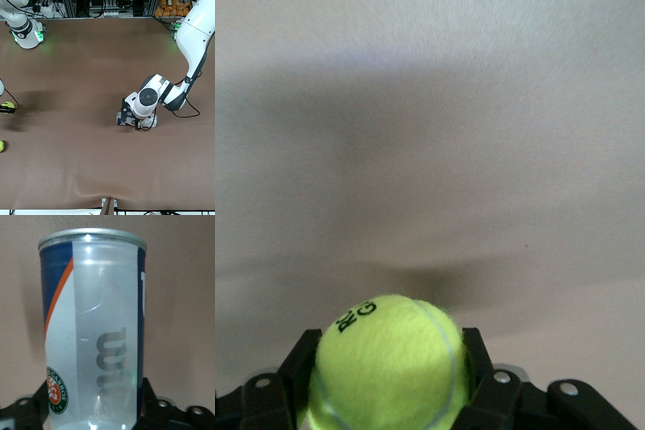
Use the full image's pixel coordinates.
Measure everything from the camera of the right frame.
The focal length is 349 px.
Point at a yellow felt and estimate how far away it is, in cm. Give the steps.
Location: (389, 365)
Edges: (314, 362), (465, 362)
Size in the image = 465 − 314 = 151 px
True size ≈ 5.7 cm
Depth = focal length × true size / size in the image = 349 × 5.7 / 151 = 13.2 cm
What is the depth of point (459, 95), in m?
0.151
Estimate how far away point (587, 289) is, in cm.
19.3
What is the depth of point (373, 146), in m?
0.160
